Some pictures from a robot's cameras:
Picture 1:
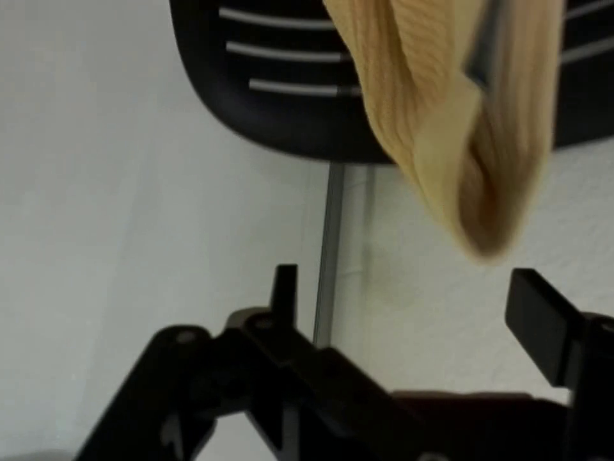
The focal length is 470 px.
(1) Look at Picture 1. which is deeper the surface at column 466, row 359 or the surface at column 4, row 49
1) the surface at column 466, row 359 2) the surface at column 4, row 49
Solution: 2) the surface at column 4, row 49
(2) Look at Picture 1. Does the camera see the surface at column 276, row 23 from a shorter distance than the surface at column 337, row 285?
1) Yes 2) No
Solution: 1) Yes
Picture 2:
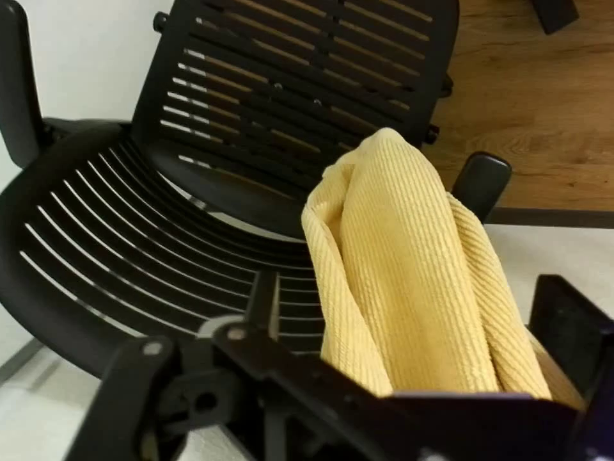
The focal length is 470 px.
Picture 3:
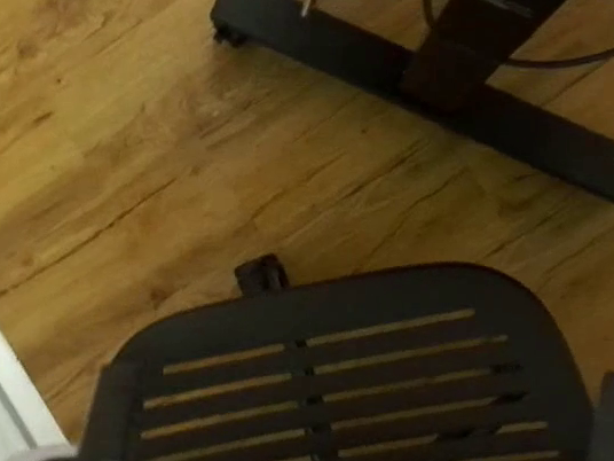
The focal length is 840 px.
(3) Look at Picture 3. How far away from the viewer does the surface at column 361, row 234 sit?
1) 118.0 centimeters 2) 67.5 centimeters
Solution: 1) 118.0 centimeters
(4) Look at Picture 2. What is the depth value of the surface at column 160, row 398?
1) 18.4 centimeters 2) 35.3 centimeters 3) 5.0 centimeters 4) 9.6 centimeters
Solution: 4) 9.6 centimeters
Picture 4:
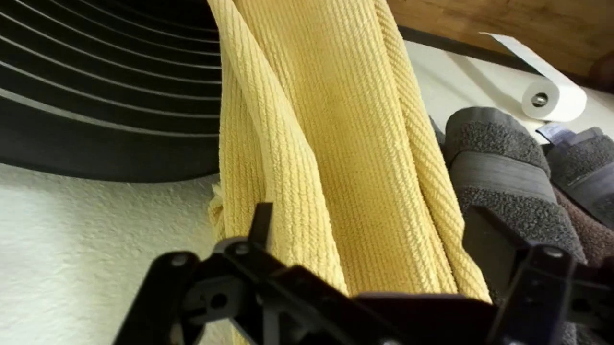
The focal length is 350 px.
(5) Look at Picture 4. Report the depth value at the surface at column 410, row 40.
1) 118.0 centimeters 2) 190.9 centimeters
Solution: 1) 118.0 centimeters
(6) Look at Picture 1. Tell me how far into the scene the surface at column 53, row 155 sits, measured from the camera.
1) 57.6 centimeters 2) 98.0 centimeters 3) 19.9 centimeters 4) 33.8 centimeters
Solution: 2) 98.0 centimeters
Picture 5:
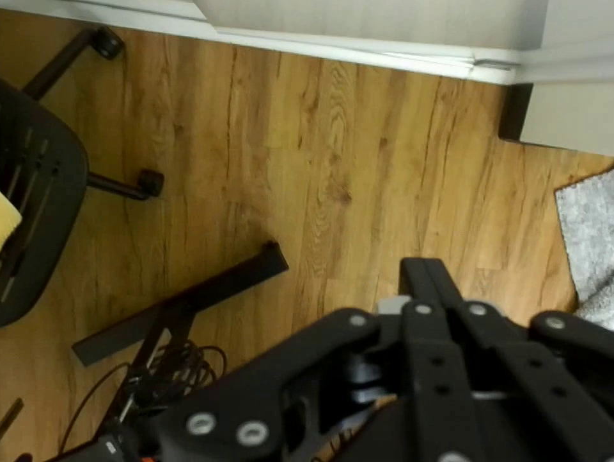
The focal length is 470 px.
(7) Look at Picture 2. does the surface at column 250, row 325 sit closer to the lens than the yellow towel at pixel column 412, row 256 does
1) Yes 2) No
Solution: 1) Yes
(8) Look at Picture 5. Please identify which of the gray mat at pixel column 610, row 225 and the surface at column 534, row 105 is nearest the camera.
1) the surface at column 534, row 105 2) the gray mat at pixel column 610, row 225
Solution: 1) the surface at column 534, row 105
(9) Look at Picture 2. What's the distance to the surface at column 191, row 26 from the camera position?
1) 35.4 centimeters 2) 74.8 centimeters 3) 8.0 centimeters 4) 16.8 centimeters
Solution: 2) 74.8 centimeters
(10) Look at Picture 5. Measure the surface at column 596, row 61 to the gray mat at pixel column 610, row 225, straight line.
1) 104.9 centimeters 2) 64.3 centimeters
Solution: 2) 64.3 centimeters
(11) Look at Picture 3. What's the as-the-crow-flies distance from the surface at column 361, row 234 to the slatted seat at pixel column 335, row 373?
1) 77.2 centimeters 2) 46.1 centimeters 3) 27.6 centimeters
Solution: 2) 46.1 centimeters
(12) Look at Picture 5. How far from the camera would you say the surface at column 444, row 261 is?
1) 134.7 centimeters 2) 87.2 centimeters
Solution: 1) 134.7 centimeters
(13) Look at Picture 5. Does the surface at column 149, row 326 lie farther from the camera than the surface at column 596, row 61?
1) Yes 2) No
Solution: 1) Yes
